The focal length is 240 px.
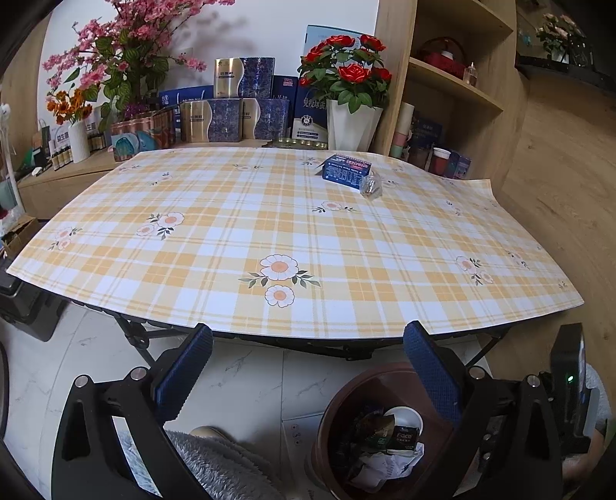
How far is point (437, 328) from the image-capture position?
19.9 cm

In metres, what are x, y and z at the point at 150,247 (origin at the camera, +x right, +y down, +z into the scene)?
(-0.183, -0.010, 0.235)

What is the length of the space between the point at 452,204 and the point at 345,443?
21.31 inches

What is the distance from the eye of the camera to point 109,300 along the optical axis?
0.169 metres

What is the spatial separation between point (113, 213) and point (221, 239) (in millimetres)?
215

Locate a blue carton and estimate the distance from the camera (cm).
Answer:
(346, 169), 42.4 cm

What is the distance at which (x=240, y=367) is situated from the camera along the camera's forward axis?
0.619m

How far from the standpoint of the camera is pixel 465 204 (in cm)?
49.6

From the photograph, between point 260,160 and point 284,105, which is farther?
point 284,105

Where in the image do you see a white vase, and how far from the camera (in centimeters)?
[352, 123], 59.9 centimeters

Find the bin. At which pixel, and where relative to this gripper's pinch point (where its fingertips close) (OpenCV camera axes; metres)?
(346,392), offset (0.056, 0.155, 0.157)

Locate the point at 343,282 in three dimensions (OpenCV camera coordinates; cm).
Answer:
(3.7, 2.6, 23.6)

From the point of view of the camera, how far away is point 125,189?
34.7cm

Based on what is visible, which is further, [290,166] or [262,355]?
[262,355]

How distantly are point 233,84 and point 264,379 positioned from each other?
3.167 feet

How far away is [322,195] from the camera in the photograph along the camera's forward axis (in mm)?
391

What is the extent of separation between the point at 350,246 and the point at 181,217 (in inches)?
8.99

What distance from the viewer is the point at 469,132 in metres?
0.698

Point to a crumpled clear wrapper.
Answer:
[370,185]

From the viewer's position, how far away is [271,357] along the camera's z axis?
659 millimetres

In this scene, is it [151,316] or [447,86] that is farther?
[447,86]

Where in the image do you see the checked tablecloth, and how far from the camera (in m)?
(230, 239), 0.267 m
